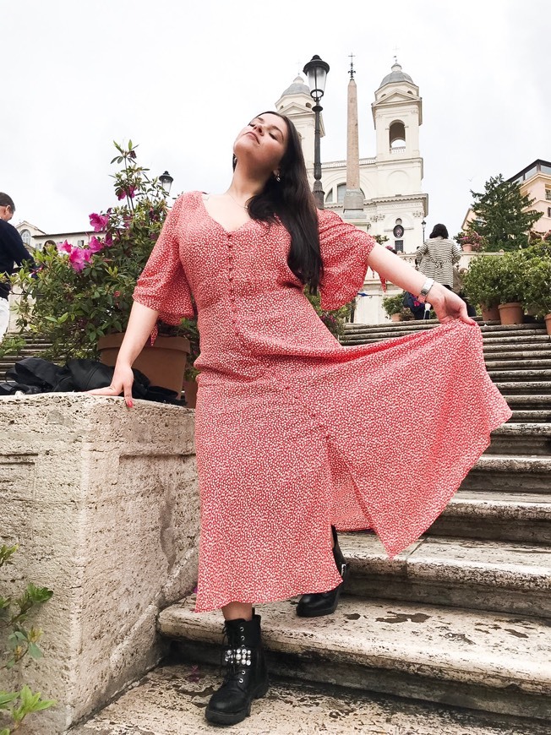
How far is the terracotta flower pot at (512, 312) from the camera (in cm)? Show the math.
Endpoints: (499, 313), (523, 313)
Actual size ≈ 31.5 cm
Size in the image = 523 − 499 = 24 px
Focal length ≈ 530 px
Depth = focal length × actual size ÷ size in the image = 530 × 31.5 ÷ 24 = 695.6 cm
